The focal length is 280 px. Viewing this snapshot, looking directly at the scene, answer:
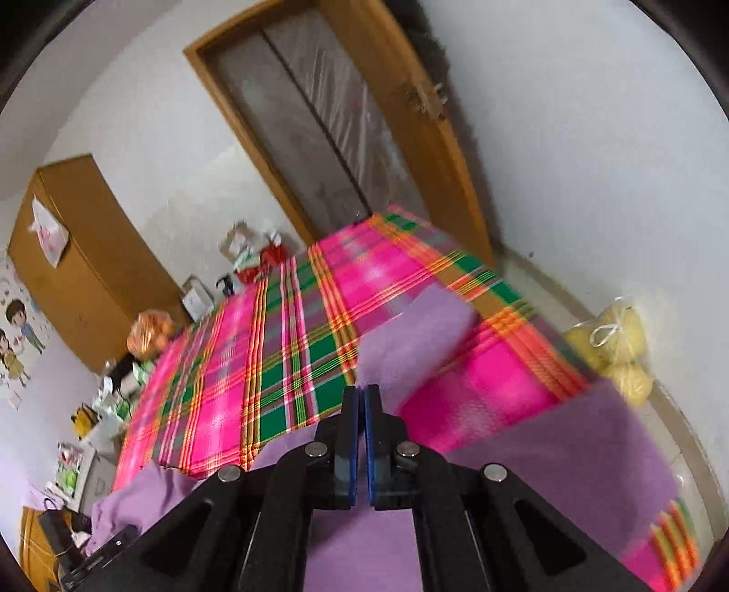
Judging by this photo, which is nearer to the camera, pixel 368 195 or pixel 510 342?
pixel 510 342

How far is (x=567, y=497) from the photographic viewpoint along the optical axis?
0.105 m

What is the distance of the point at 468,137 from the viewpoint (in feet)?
3.320

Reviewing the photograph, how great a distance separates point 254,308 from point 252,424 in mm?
291

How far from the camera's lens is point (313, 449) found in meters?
0.076

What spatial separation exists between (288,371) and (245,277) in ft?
4.281

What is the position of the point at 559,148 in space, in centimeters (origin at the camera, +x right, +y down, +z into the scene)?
(57.5, -50.0, 54.6)

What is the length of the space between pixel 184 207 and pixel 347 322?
66.25 inches

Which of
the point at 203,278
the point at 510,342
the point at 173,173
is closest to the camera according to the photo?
the point at 510,342

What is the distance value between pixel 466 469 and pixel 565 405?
135 mm

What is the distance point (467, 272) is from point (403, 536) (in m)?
0.274

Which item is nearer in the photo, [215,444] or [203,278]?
[215,444]

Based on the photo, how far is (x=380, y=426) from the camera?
0.087 metres

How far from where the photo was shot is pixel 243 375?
0.368m

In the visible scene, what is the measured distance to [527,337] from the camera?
8.14 inches

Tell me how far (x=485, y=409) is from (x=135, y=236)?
6.838 ft

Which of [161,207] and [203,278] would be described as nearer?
[161,207]

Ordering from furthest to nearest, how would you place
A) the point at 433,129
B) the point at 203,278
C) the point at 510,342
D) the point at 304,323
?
the point at 203,278
the point at 433,129
the point at 304,323
the point at 510,342

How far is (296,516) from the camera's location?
2.01 inches

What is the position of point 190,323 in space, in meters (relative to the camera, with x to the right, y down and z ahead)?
(-1.159, 0.024, 1.640)

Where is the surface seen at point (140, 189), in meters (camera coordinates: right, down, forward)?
(-1.445, -0.852, 1.238)

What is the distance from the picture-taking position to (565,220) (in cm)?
71.6

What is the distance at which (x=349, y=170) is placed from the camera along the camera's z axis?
5.576 feet
